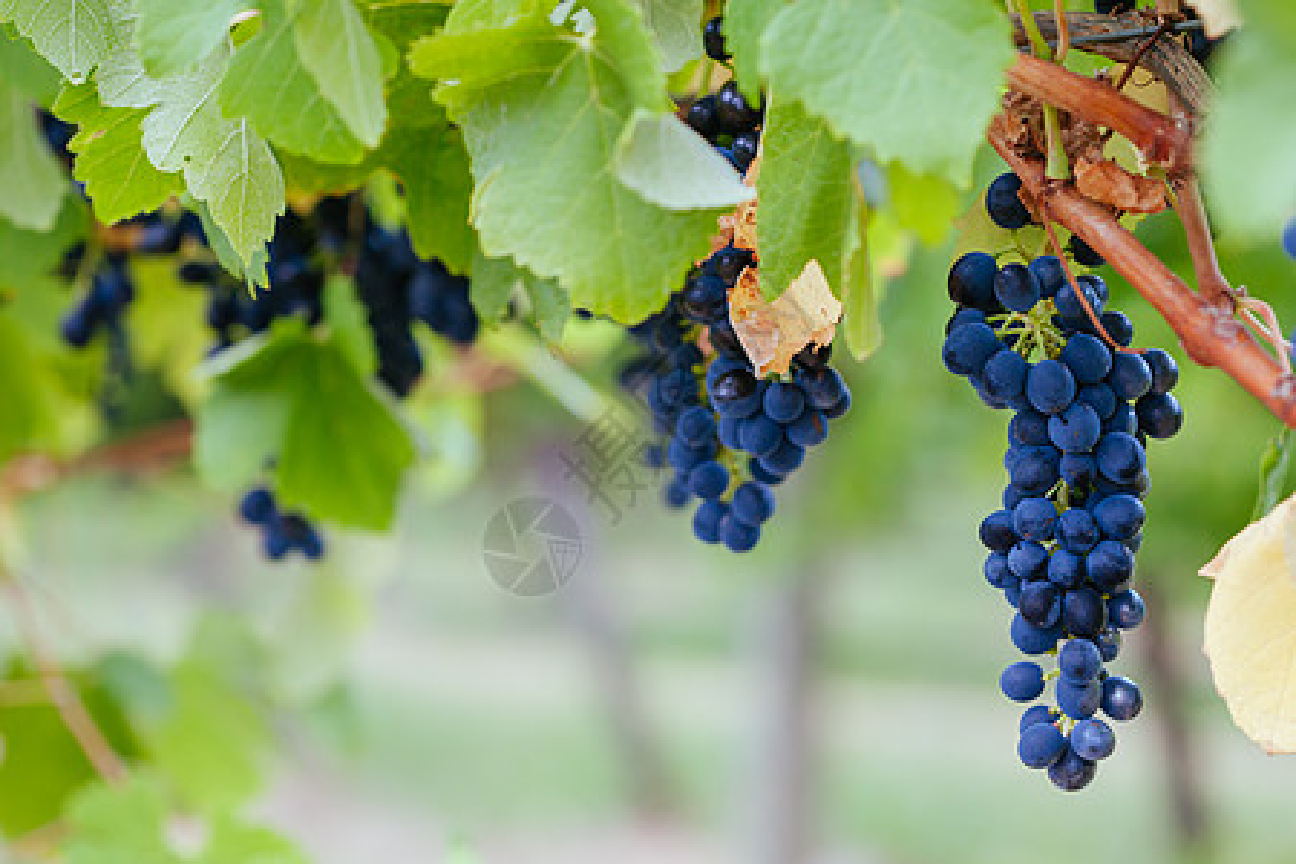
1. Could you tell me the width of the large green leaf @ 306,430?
4.2 in.
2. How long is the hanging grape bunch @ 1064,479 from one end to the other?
7.4 in.
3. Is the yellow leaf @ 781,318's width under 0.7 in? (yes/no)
No.
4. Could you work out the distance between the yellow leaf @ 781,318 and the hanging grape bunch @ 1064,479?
4.1 in.
